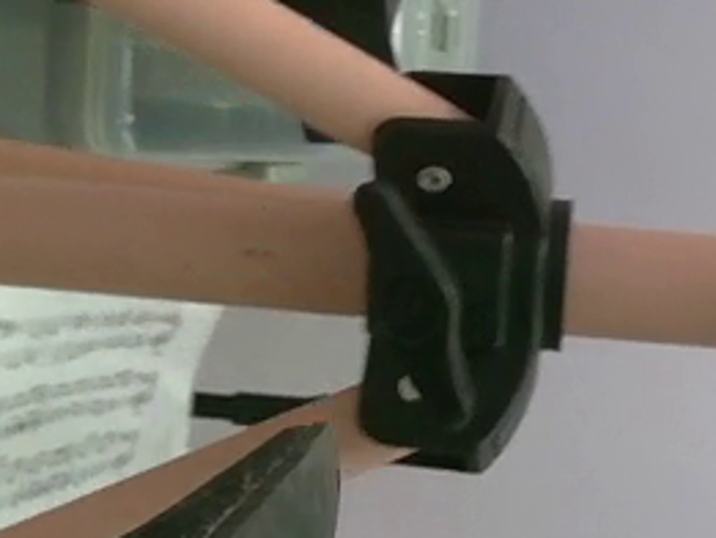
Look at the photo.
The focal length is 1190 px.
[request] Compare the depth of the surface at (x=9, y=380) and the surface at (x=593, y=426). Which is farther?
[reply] the surface at (x=593, y=426)
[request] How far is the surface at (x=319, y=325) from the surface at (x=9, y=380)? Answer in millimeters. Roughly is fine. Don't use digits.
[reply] three hundred forty-eight millimetres
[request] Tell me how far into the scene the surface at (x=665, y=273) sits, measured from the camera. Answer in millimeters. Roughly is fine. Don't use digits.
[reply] one hundred eighty-six millimetres
